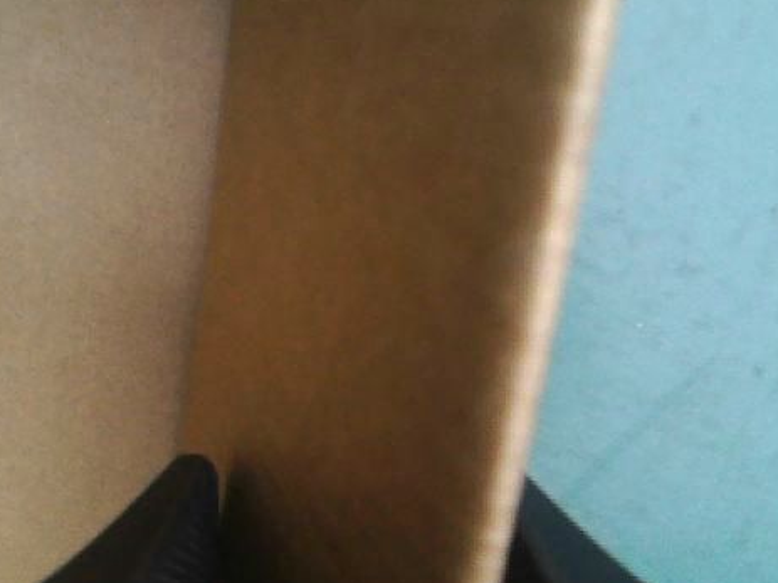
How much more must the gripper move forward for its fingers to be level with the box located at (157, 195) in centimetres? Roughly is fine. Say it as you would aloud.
Four centimetres.
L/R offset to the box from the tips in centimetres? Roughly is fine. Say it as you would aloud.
Three centimetres to the left.
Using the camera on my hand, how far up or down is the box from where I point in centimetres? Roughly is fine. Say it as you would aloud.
Four centimetres up.
